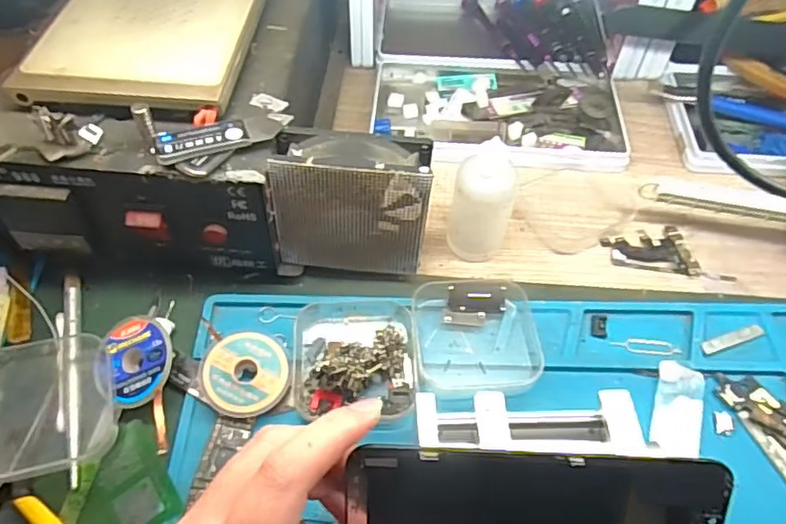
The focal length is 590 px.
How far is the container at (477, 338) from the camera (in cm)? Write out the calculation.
Edge pixels: (414, 338), (540, 338)
True size ~ 6.6 cm
Size in the image = 540 - 414 = 126 px
Depth = focal length * true size / size in the image = 590 * 6.6 / 126 = 30.9 cm
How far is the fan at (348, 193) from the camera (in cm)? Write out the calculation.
Edge pixels: (267, 197), (430, 197)
True size ~ 8.8 cm
Size in the image = 430 - 267 = 163 px
Depth = focal length * true size / size in the image = 590 * 8.8 / 163 = 31.9 cm
